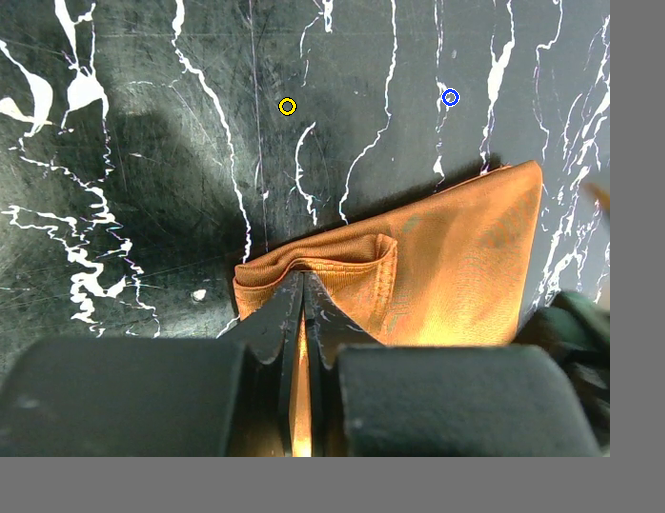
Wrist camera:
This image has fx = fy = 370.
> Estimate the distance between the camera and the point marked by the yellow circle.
about 5.0 inches
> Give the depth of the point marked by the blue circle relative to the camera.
about 6.5 inches
